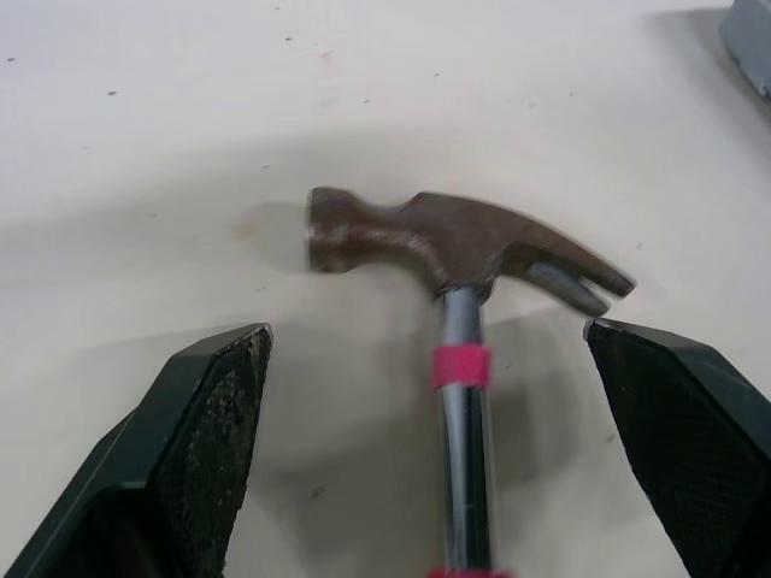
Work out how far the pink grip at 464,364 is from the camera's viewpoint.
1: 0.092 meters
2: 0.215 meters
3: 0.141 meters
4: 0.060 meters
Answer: 1
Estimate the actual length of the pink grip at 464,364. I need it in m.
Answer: 0.011 meters
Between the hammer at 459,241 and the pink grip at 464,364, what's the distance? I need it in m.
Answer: 0.028 meters
